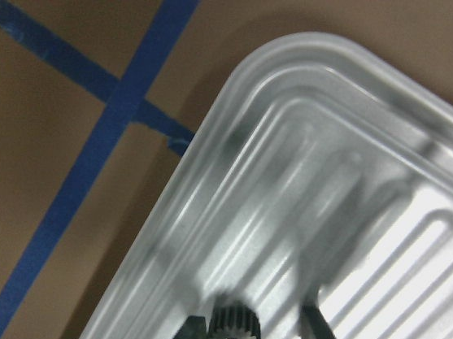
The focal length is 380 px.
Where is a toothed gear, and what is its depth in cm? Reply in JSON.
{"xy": [233, 333], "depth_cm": 14.6}
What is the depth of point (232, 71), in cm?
12.6
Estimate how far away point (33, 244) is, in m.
0.16
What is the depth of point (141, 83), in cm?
13.0
